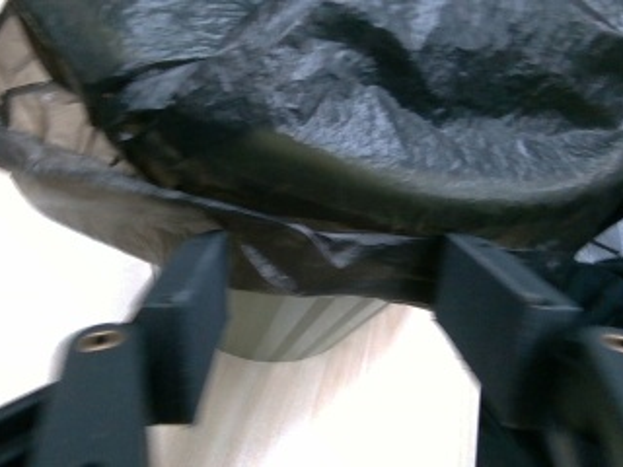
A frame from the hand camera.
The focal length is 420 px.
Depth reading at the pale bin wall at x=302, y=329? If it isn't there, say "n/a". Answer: about 208 millimetres
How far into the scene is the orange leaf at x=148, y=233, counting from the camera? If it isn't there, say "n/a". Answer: n/a
